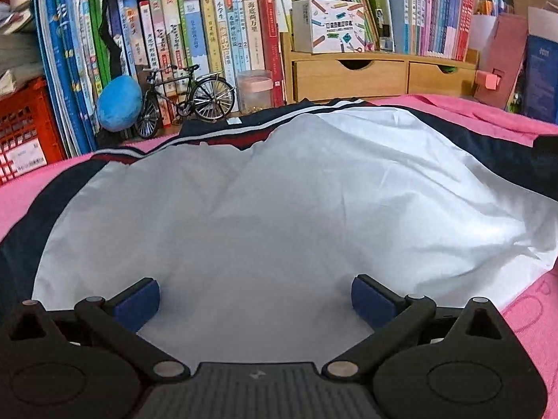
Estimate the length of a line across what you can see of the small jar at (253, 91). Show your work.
Actual span ≈ 5.2 cm
Endpoints: (237, 93), (272, 89)
Span in the image = √((272 − 237)² + (93 − 89)²) = 35 px
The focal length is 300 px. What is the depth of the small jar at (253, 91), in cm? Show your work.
Depth = focal length × actual span ÷ span in the image = 300 × 5.2 ÷ 35 = 44.6 cm
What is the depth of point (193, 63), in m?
0.413
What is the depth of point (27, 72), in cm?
27.3
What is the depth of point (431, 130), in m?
0.246
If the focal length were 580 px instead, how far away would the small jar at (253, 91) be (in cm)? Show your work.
Depth = focal length × actual span ÷ span in the image = 580 × 5.2 ÷ 35 = 86.2 cm
